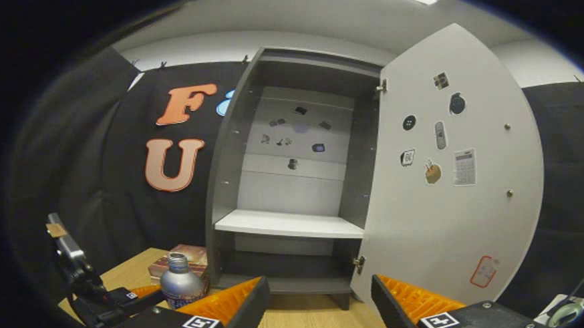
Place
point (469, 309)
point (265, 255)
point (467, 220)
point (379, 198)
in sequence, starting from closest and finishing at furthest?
point (469, 309)
point (467, 220)
point (379, 198)
point (265, 255)

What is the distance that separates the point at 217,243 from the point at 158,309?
0.487 meters

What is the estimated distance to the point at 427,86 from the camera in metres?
0.321

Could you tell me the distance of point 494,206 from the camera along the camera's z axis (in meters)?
0.153

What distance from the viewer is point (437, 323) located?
4.6cm

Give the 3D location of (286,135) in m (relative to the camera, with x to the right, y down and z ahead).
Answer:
(-0.021, -0.124, 0.823)

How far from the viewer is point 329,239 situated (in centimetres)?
81.4

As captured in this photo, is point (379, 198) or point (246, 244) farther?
point (246, 244)

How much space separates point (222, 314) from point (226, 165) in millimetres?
484

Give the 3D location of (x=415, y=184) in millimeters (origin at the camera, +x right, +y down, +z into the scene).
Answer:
(214, 35, 325)

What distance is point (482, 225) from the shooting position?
0.164 meters

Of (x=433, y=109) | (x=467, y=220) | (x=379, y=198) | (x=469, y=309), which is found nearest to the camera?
(x=469, y=309)

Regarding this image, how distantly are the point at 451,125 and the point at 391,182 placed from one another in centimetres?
20.3

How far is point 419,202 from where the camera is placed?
0.304 m

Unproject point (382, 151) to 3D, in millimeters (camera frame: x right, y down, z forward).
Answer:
(217, -39, 483)

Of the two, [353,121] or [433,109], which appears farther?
[353,121]

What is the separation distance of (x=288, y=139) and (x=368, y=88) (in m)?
0.369

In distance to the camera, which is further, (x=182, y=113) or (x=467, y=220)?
(x=182, y=113)

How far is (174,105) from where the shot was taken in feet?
3.293

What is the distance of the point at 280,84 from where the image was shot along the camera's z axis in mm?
812

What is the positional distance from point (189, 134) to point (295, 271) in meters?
0.865

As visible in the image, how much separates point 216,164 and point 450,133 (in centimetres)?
45.5

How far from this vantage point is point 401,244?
32.6 centimetres
